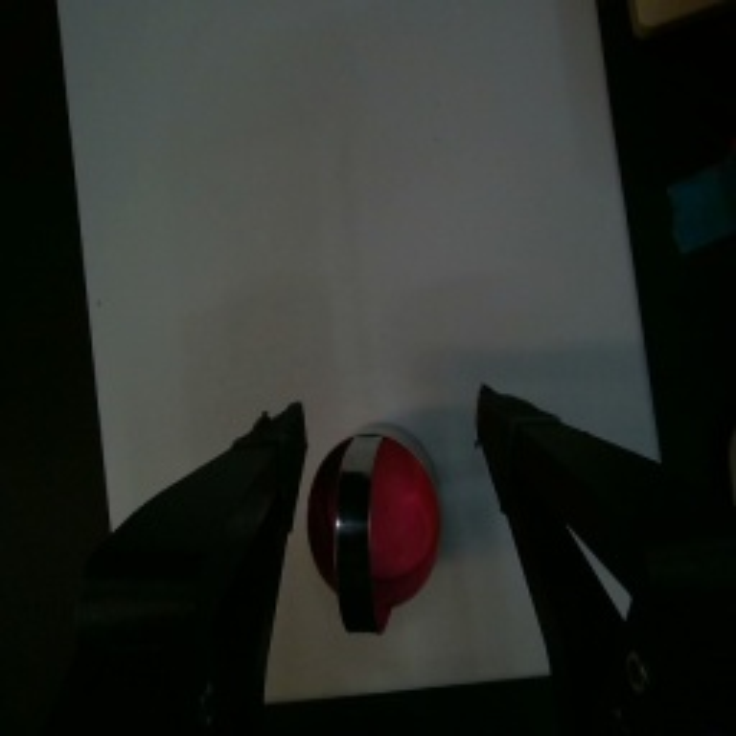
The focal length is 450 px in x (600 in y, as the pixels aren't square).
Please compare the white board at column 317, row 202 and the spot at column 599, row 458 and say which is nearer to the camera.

The spot at column 599, row 458.

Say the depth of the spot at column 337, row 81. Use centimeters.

19.9 centimeters.

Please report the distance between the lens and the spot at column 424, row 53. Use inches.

7.6 inches.

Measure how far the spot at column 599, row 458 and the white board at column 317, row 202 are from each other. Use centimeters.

14.4 centimeters.

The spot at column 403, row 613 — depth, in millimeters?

191 millimeters.

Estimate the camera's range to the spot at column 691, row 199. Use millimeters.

174 millimeters.

